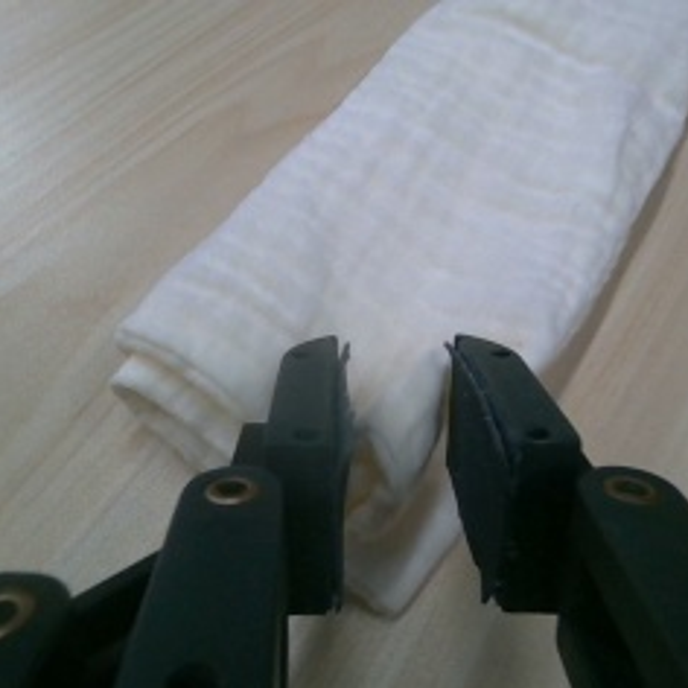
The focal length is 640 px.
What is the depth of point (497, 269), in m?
0.132
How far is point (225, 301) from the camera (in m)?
0.104
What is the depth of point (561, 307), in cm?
12.8
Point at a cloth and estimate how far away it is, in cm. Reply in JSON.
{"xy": [435, 223], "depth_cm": 14.0}
